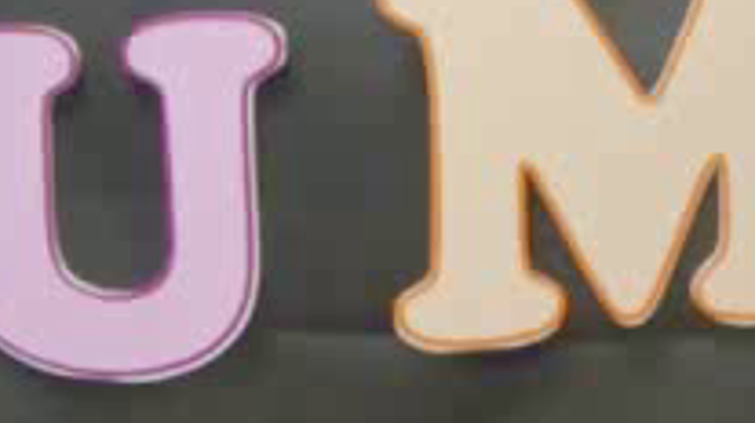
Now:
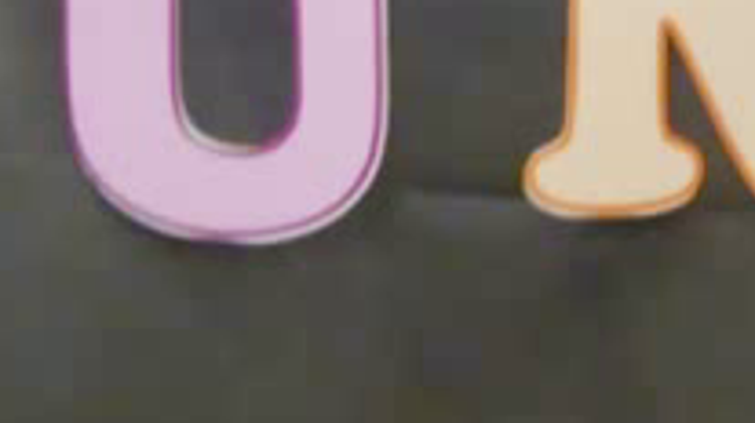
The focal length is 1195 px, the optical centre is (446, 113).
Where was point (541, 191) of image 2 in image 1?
[411, 329]
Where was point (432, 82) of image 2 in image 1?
[301, 226]
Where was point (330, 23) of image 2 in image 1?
[200, 171]
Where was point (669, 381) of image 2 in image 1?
out of view
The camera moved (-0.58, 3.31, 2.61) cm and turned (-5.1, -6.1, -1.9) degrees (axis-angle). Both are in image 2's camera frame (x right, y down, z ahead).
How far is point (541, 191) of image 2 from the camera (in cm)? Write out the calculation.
Same point in image 1: (411, 329)
Lens distortion: too large to triangulate
Depth ~ 74.1 cm
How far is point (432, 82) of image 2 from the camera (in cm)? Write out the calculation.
Same point in image 1: (301, 226)
Lens distortion: too large to triangulate
Depth ~ 75.4 cm
